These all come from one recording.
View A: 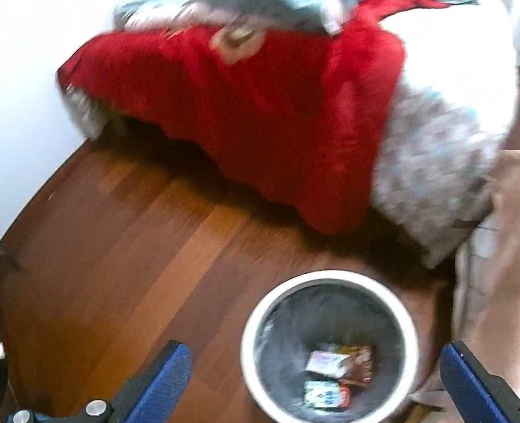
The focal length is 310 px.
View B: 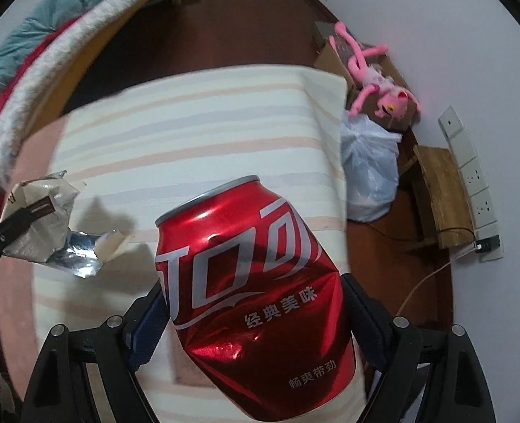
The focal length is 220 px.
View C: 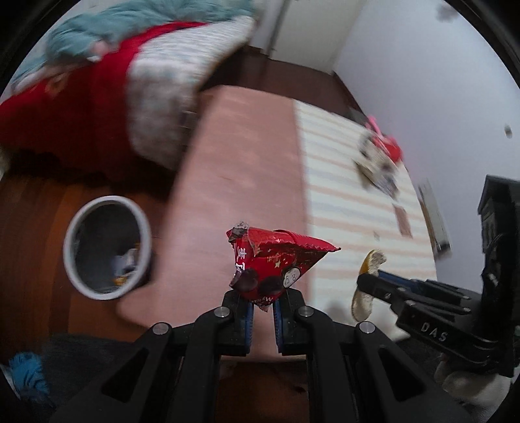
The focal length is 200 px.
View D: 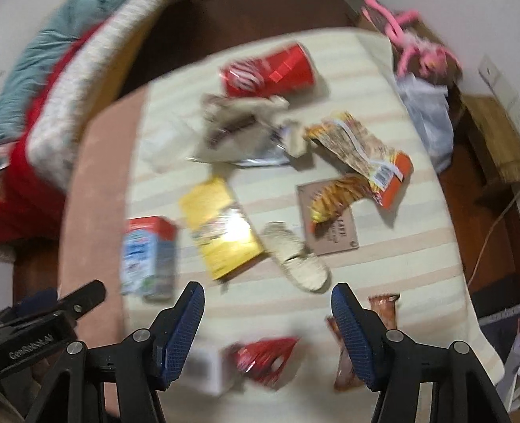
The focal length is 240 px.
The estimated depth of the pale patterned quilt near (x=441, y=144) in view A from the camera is 17 in.
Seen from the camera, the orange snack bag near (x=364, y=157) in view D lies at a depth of 8 in.
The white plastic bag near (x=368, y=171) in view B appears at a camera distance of 22 in.
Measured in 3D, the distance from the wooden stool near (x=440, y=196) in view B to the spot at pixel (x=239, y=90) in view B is 20 in.
